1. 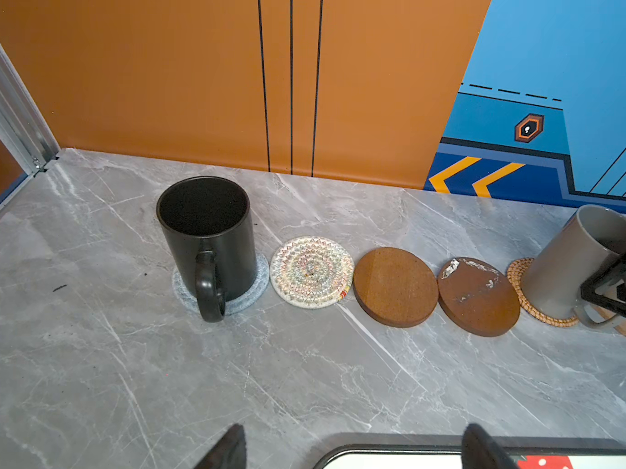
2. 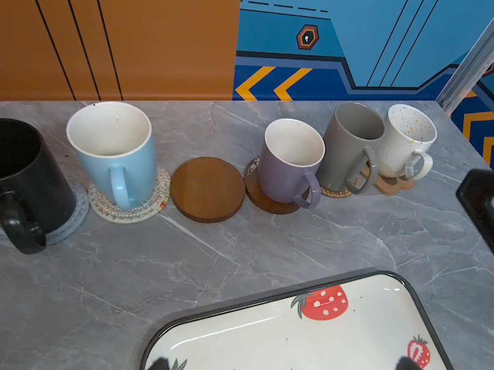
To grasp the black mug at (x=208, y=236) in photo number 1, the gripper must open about 7.6 cm.
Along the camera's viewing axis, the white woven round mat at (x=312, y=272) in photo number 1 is 38.0 cm out.
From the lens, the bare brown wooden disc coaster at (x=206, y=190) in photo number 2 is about 42.1 cm away.
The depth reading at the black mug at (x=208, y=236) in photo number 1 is 26.6 cm.
